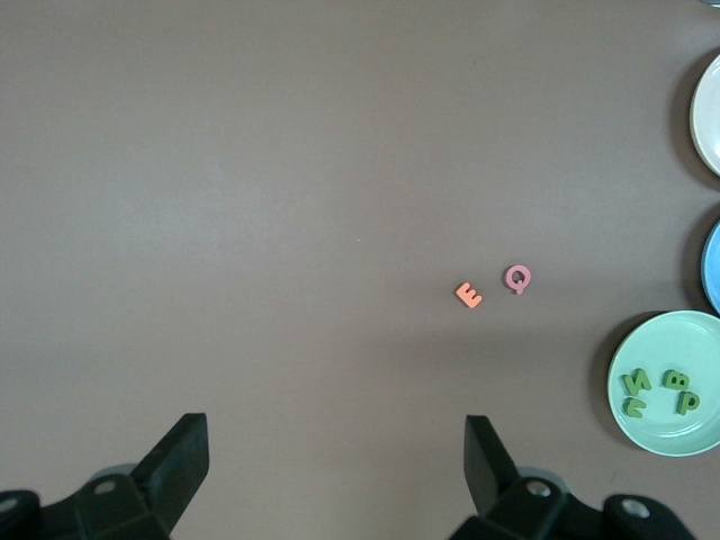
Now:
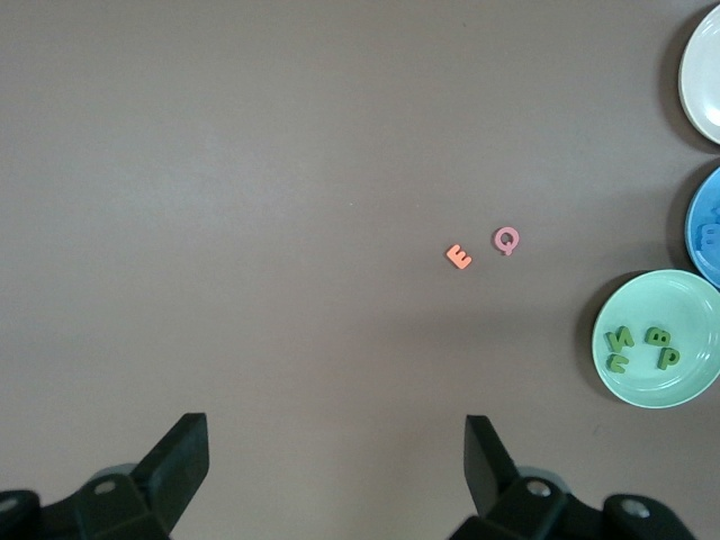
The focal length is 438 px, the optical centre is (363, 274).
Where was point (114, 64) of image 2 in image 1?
[120, 97]
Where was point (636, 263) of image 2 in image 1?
[651, 304]
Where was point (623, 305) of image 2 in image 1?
[639, 346]
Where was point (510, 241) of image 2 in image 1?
[521, 279]
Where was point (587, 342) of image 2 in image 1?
[602, 385]
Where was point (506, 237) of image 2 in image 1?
[518, 276]
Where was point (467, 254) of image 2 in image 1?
[477, 293]
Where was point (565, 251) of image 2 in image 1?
[578, 290]
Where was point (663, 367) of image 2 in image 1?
[682, 412]
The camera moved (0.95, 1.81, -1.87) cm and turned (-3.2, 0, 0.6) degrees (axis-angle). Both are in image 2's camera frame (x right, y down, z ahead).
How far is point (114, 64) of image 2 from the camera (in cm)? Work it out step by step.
Match in image 1: (120, 97)
Lens distortion: small
Corrected for the turn = (120, 97) rotated by (3.2, 0, -0.6) degrees = (112, 71)
Disparity in y = 71 - 64 = 7 px, too small to triangulate
Estimated depth ≈ 56.0 cm
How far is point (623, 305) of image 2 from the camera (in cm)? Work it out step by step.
Match in image 1: (639, 346)
Lens distortion: small
Corrected for the turn = (639, 346) rotated by (3.2, 0, -0.6) degrees = (638, 318)
Disparity in x = 638 - 623 = 15 px
Pixels from centre = 638 - 363 = 275 px
Depth = (focal length * move right - pixels from centre * move ahead) / disparity = (438 * 0.95 - 275 * (-1.87)) / 15 = (416.1 - (-514.25)) / 15 = 930.35 / 15 = 62.0 cm
